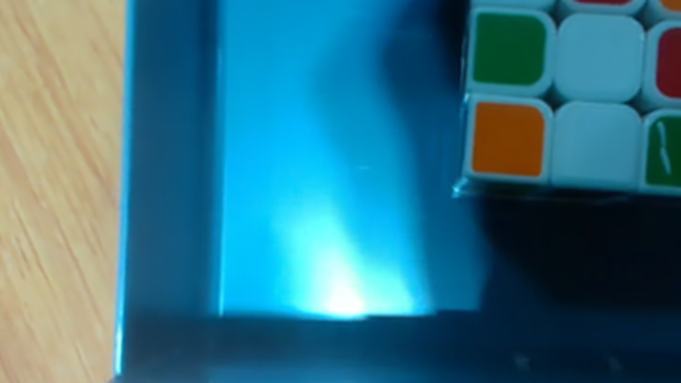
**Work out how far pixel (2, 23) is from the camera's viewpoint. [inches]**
10.1

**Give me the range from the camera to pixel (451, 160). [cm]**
23.9

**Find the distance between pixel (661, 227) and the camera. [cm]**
23.1

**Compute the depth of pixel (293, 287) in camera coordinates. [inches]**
9.5

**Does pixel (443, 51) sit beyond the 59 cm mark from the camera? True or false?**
false

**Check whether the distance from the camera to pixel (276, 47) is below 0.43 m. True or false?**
true

